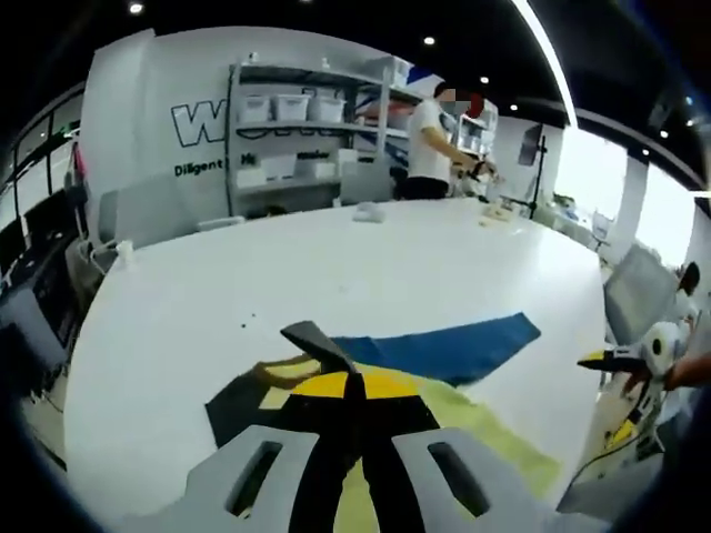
Depth reading at the surface at (533, 282)? Round it. The depth is 0.61 m.
Depth reading at the surface at (406, 247)? Round it. The depth is 0.75 m.
Depth reading at the surface at (417, 321)? Round it. The depth is 0.44 m.
Depth reading at the surface at (203, 260)? Round it. The depth is 0.58 m.
Depth reading at the surface at (439, 144)? Round it. The depth is 1.18 m.
Depth reading at the surface at (517, 200)? Round it. The depth is 1.54 m.
